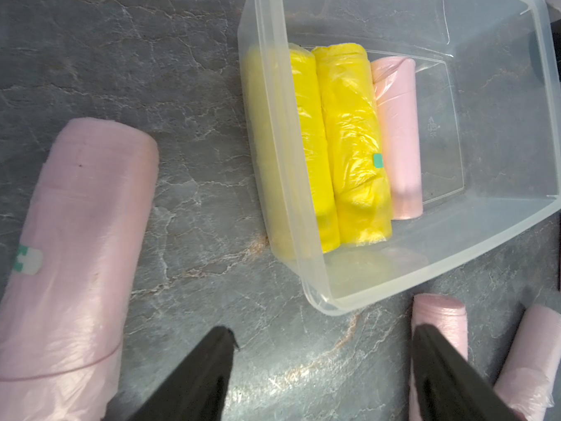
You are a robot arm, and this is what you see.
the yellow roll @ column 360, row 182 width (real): 4.0 cm
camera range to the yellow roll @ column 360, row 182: 20.0 cm
